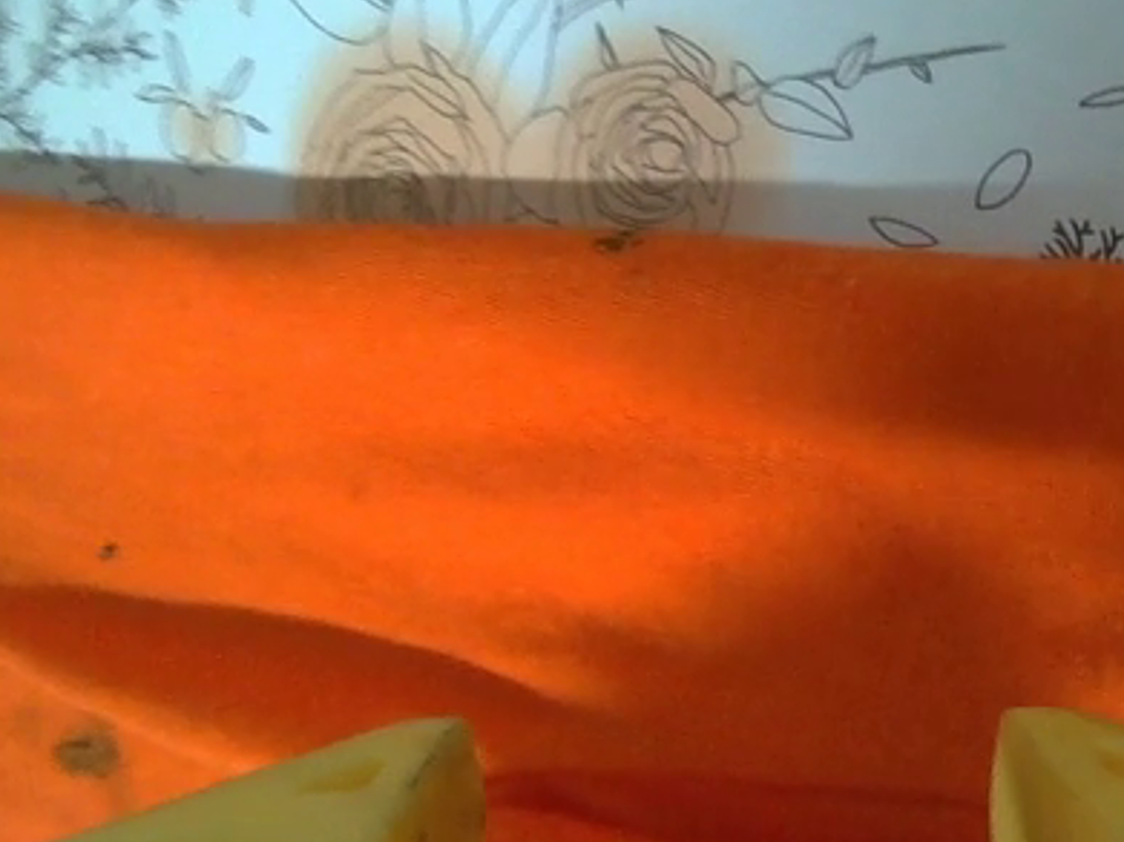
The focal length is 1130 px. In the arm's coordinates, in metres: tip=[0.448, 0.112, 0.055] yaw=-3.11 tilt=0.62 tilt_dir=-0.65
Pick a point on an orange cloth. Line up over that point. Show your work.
Orange cloth: at (731, 524)
Where the gripper would land: (884, 645)
Offset right in the image ≈ -0.019 m
Offset up in the image ≈ 0.012 m
Image right, in the arm's axes = (cos(yaw), sin(yaw)) = (cos(-3.11), sin(-3.11)) = (-1.000, -0.032)
Image up, in the arm's axes = (-sin(yaw), cos(yaw)) = (0.032, -1.000)
Move = offset right * image right + offset up * image up = -0.019 * (-1.000, -0.032) + 0.012 * (0.032, -1.000) = (0.019, -0.011) m
Target = tip + move = (0.448, 0.112) + (0.019, -0.011) = (0.467, 0.101) m
Length of the move = sqrt(0.019^2 + (-0.011)^2) = 0.022 m
Lined up to begin with (within 0.02 m)? 0.022 >= 0.02, so no
